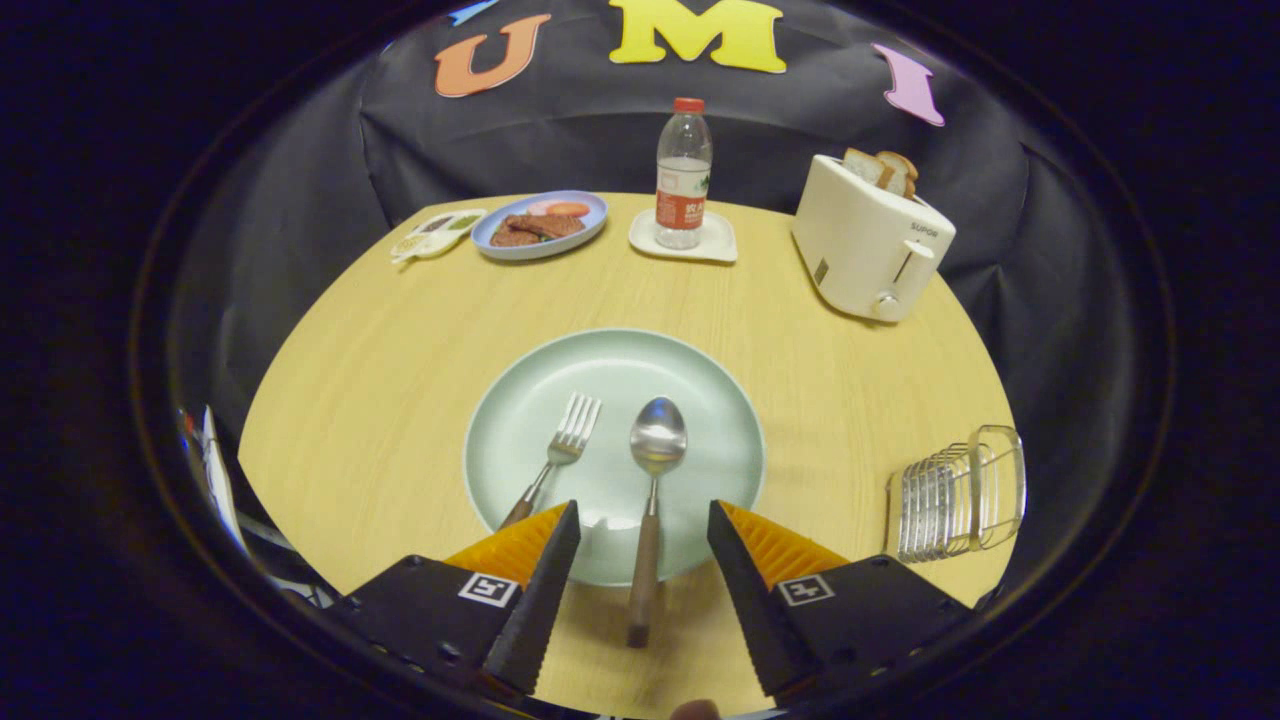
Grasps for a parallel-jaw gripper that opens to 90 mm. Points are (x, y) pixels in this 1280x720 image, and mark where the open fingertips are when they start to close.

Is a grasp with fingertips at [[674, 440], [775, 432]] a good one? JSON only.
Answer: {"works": false, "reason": "finger_hits_object"}

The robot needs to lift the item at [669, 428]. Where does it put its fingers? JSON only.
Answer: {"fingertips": [[619, 455], [697, 450]]}

